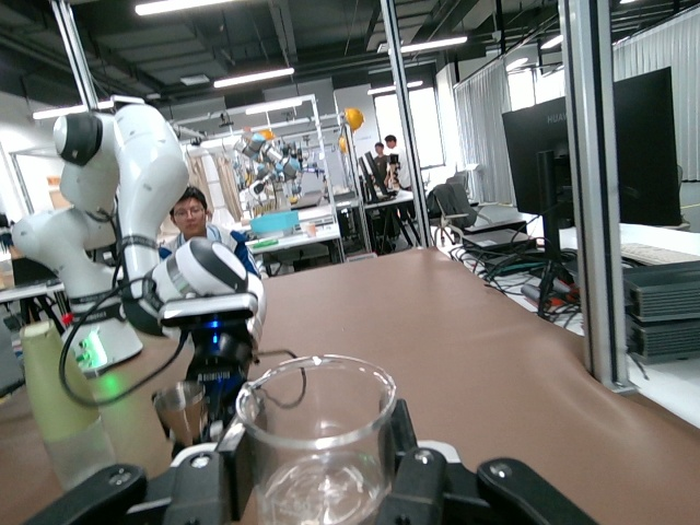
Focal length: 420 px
<question>depth of the surface at (338, 397)</question>
<answer>~164 millimeters</answer>
<question>What distance is the cup seen at (317, 443) from the camera at?</question>
<answer>~123 millimeters</answer>
<question>What's the z-distance of the jigger seen at (183, 412) from the camera?</question>
<answer>~411 millimeters</answer>
<question>For this image, determine the depth of the surface at (561, 451).</question>
<answer>~486 millimeters</answer>
<question>Estimate the distance between the camera and the surface at (593, 184).</question>
<answer>~528 millimeters</answer>
<question>distance from camera to the surface at (388, 455)?</question>
<answer>~136 millimeters</answer>
<question>Range to the surface at (108, 288)?</question>
<answer>~1021 millimeters</answer>
